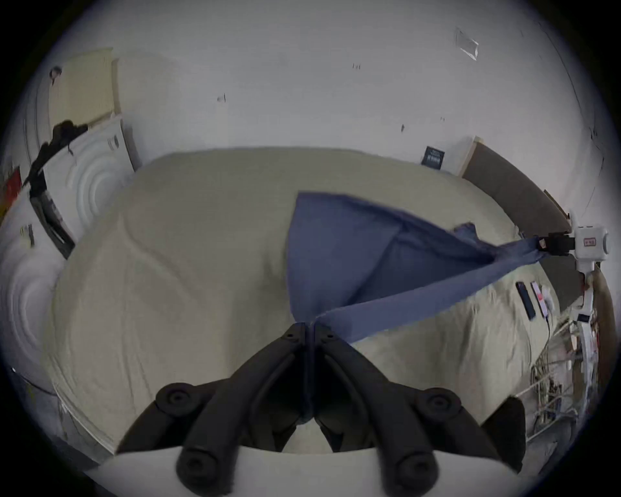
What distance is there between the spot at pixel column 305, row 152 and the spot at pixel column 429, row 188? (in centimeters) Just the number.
59.0
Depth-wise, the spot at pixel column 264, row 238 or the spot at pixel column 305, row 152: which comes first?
spot at pixel column 264, row 238
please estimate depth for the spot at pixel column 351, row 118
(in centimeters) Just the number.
78.7
